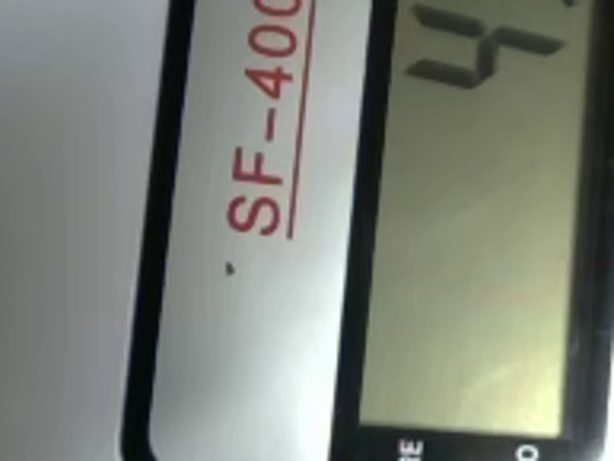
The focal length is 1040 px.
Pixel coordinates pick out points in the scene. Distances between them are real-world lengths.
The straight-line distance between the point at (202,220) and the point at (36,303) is 0.6 inches.
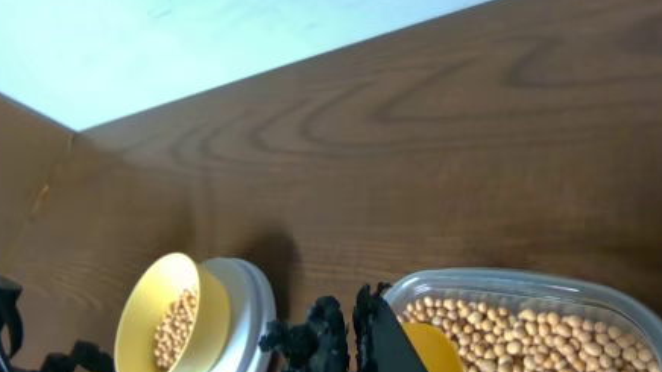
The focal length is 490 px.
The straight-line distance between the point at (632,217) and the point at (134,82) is 29.4 inches.
